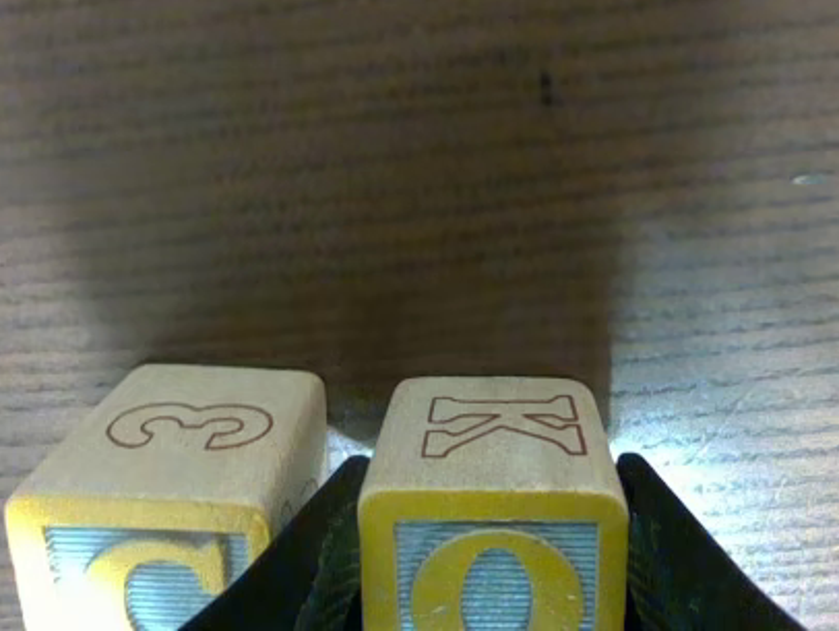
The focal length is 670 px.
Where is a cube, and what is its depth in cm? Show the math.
Location: (490, 516)
Endpoints: (360, 503), (625, 503)
Size in the image = 625 - 360 = 265 px
Actual size ~ 2.9 cm
Distance from the camera = focal length * actual size / size in the image = 670 * 2.9 / 265 = 7.3 cm
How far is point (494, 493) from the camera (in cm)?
7.3
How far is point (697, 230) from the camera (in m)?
0.094
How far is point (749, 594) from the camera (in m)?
0.059
